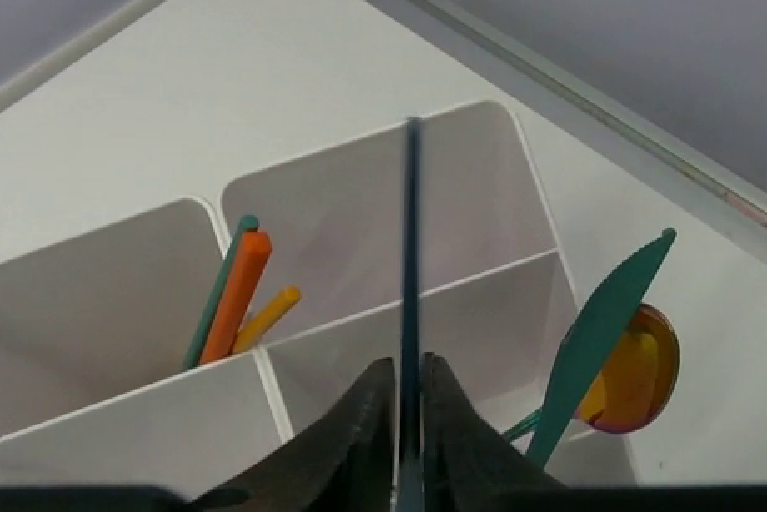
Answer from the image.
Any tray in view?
yep
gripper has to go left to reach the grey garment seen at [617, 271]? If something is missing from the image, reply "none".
none
